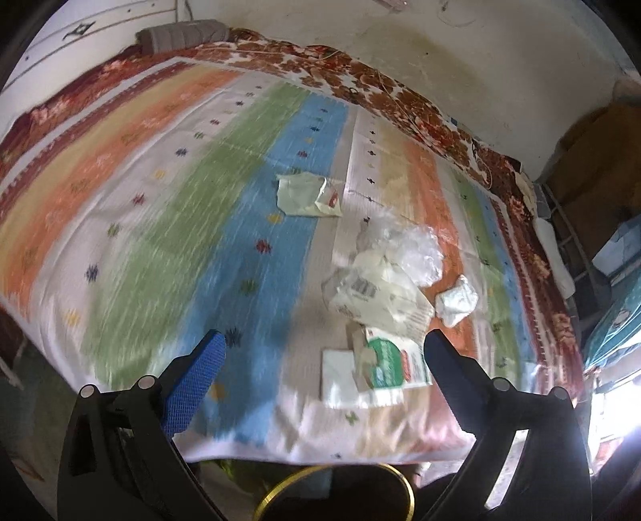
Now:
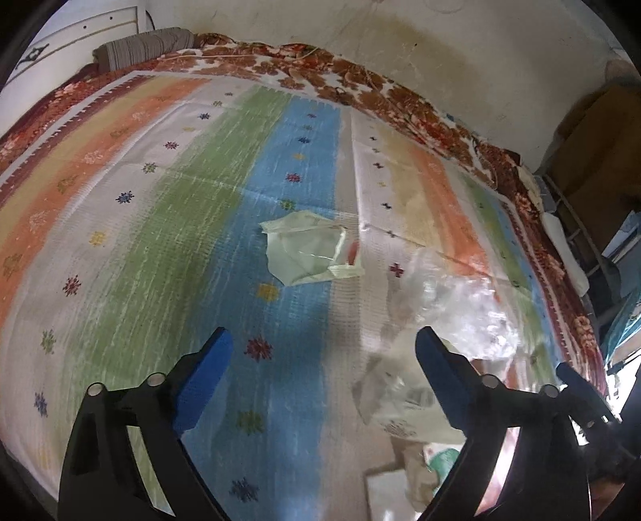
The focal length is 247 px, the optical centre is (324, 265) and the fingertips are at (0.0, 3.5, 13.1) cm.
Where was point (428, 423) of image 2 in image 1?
[370, 310]
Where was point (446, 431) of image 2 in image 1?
[384, 319]
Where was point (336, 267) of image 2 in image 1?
[320, 204]
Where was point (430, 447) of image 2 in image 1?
[371, 329]
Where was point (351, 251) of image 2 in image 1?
[332, 197]
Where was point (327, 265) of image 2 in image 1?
[314, 201]
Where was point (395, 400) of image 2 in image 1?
[347, 287]
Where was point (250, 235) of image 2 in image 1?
[268, 184]
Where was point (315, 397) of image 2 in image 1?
[295, 282]
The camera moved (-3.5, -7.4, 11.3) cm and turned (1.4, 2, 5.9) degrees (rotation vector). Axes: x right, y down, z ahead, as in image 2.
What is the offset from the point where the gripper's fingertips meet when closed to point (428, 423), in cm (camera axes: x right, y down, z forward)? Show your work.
Same point in image 1: (370, 310)
Lens distortion: too large to triangulate
Depth by eye ≈ 15.2 cm
Right of the camera ≈ 8.2 cm
Down from the camera ≈ 12.4 cm
From the fingertips = (right, down, depth) - fingertips = (8.2, 12.4, 15.2) - (0.0, 3.5, 13.1) = (8.2, 8.9, 2.1) cm
Between the fingers? no
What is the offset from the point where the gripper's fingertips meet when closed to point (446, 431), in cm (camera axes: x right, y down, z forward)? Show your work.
Same point in image 1: (384, 319)
Lens distortion: too large to triangulate
Depth by eye ≈ 14.9 cm
Right of the camera ≈ 10.0 cm
Down from the camera ≈ 13.5 cm
From the fingertips = (right, down, depth) - fingertips = (10.0, 13.5, 14.9) - (0.0, 3.5, 13.1) = (10.0, 10.0, 1.8) cm
Between the fingers? no
